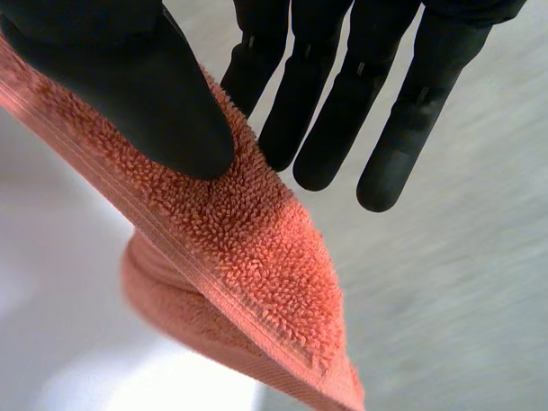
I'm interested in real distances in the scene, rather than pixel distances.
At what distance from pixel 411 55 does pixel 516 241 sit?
0.347 metres

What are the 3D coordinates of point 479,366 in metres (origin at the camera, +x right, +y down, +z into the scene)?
(0.366, 0.287, 0.636)

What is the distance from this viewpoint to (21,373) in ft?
0.884

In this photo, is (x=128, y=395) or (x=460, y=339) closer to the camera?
(x=128, y=395)

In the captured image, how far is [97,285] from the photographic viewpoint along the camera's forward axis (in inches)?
15.20

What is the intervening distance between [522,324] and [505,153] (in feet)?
0.973

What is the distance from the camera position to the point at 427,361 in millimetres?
646

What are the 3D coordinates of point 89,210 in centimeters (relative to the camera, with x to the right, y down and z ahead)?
(-23.6, 0.7, 44.8)

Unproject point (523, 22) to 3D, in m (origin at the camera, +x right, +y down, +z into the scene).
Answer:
(0.366, -0.269, 0.518)

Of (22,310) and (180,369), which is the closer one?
(22,310)

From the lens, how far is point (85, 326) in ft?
1.123

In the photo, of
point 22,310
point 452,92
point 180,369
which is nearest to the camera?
point 22,310

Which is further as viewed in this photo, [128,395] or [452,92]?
[452,92]

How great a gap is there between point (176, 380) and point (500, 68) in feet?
2.046

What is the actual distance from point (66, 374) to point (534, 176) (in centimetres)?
67.0

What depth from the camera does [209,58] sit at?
0.583 metres

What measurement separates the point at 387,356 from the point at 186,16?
2.264 ft

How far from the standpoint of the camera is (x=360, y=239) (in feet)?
2.017

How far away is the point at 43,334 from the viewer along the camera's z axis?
0.302 metres

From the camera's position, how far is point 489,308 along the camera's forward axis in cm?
61.2

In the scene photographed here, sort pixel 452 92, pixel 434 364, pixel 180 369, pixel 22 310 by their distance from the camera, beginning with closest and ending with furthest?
pixel 22 310 < pixel 180 369 < pixel 452 92 < pixel 434 364

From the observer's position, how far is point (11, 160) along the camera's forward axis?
0.387 metres

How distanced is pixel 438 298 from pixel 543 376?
0.229 metres
